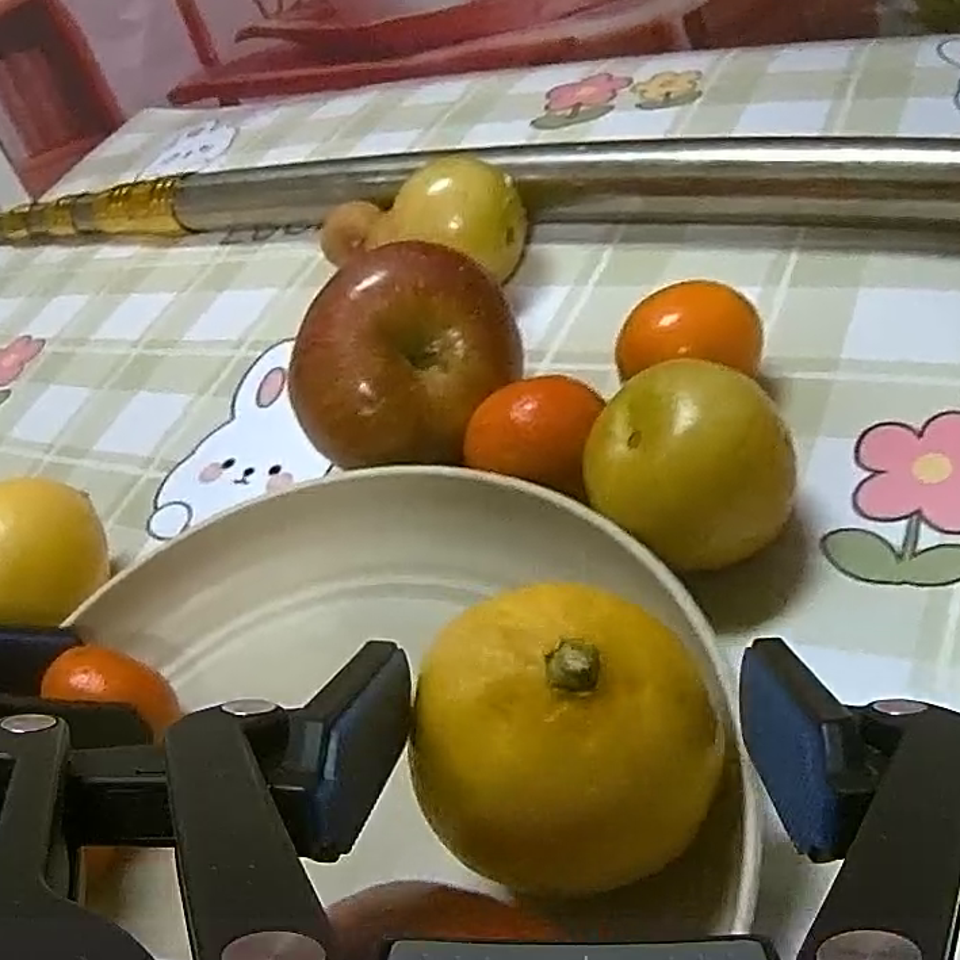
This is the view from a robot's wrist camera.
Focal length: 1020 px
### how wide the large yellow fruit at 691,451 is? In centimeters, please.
4.8

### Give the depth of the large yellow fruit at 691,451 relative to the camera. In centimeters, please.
21.6

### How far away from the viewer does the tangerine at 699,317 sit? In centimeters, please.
26.2

